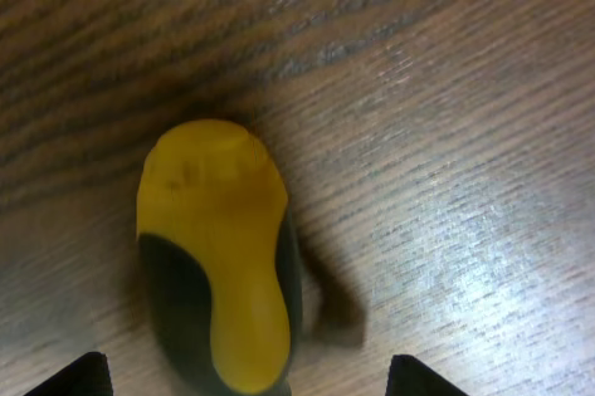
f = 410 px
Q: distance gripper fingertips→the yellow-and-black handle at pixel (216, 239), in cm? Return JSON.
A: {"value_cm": 4.5}
